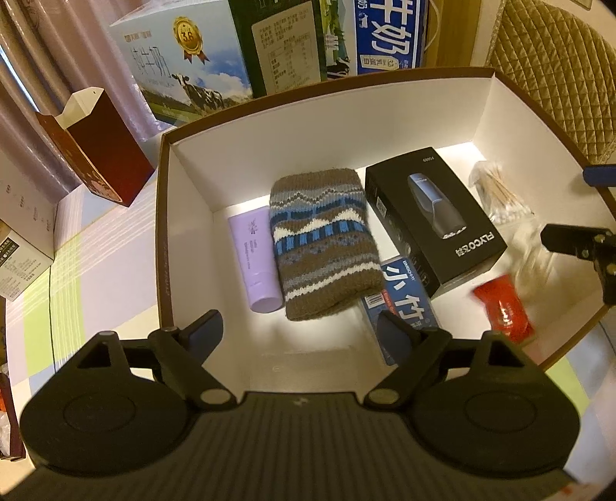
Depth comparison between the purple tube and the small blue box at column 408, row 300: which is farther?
purple tube
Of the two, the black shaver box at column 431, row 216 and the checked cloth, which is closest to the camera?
black shaver box
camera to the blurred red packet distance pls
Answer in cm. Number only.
19.1
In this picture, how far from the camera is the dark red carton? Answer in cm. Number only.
25.7
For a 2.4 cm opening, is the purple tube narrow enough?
nope
